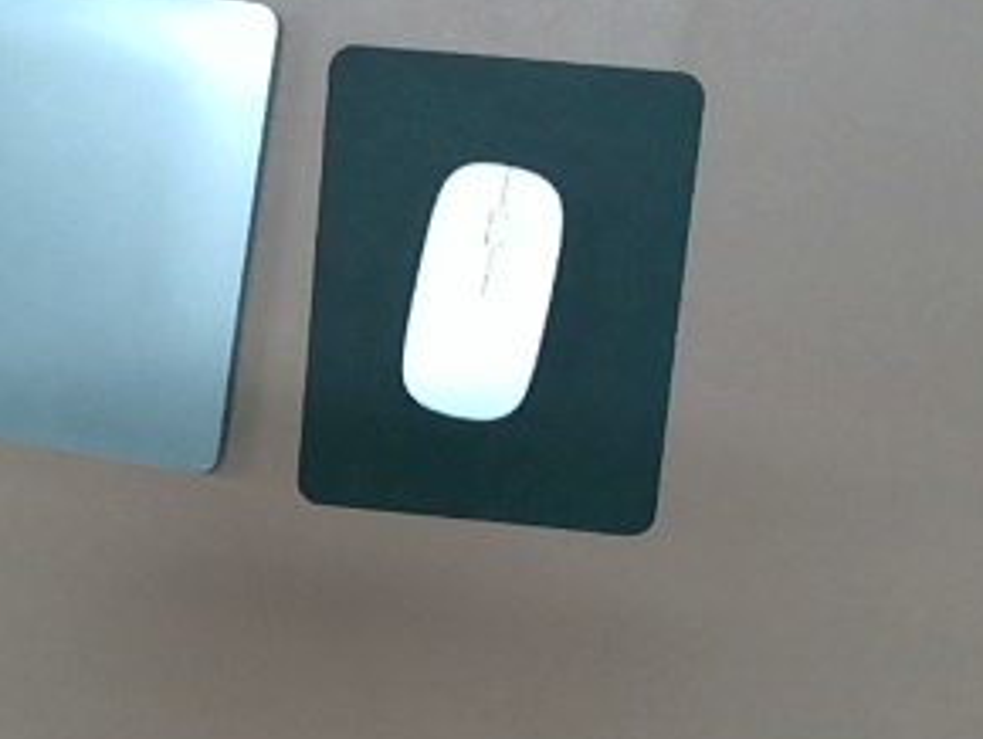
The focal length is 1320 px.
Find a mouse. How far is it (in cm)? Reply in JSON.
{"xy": [483, 293], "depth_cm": 58.4}
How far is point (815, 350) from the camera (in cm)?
57.9
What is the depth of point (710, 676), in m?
0.603
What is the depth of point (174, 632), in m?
0.617
